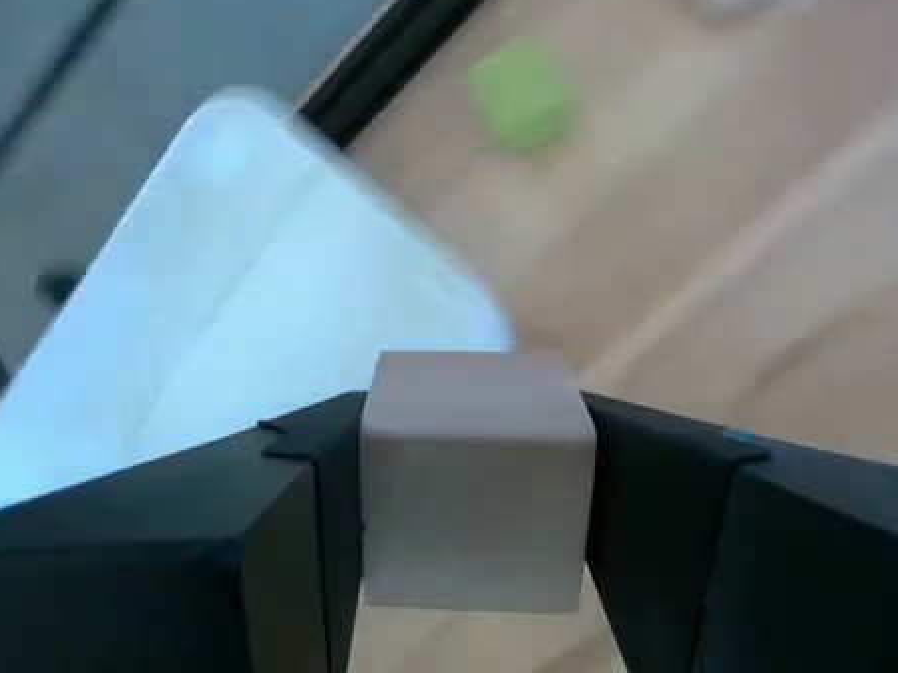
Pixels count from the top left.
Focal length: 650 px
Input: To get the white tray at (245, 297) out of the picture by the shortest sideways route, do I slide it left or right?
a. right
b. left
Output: b.
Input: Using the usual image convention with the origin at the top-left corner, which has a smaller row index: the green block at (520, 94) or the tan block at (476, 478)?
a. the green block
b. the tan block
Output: a.
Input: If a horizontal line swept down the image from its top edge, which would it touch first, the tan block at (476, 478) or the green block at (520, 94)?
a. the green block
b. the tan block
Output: a.
